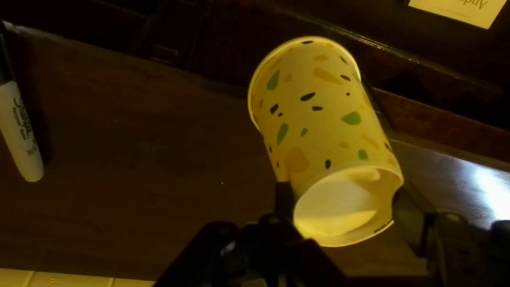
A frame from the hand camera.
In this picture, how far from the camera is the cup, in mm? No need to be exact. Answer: Roughly 170 millimetres
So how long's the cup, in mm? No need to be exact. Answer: Roughly 130 millimetres
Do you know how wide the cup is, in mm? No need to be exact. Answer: Roughly 61 millimetres
